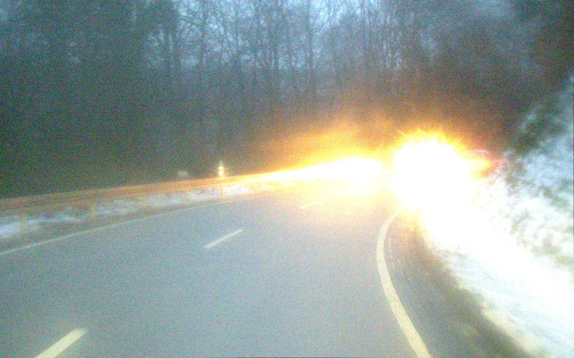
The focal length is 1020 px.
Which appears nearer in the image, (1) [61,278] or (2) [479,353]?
(2) [479,353]

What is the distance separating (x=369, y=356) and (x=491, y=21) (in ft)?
105

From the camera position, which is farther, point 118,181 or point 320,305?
point 118,181

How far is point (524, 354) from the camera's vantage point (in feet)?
25.1

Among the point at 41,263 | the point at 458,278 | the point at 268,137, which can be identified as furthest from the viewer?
the point at 268,137

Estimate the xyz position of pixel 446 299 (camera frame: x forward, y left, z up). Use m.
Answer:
(11.30, -1.78, -1.37)

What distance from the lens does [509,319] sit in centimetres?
885

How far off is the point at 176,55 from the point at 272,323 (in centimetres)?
3072

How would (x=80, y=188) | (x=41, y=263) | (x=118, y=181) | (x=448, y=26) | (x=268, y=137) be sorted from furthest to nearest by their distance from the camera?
(x=268, y=137)
(x=448, y=26)
(x=118, y=181)
(x=80, y=188)
(x=41, y=263)

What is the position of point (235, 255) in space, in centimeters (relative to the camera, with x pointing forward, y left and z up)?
(1606, 78, -125)

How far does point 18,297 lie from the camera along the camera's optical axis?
10.8 m

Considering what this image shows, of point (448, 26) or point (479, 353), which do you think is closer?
point (479, 353)

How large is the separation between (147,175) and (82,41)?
6.43 metres

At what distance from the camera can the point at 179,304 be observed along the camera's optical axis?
34.2 feet

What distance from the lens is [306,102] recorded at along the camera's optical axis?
6145cm

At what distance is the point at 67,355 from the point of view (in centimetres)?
788

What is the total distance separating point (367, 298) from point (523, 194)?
1134 cm

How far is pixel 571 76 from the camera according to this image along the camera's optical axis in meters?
24.7

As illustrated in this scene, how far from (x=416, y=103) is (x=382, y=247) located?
6315 cm

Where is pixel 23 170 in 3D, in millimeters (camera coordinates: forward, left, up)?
(27317, 6986, 142)

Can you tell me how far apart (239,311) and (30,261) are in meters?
5.38

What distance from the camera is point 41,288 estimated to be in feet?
37.7

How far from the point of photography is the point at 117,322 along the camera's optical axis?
9.44 meters
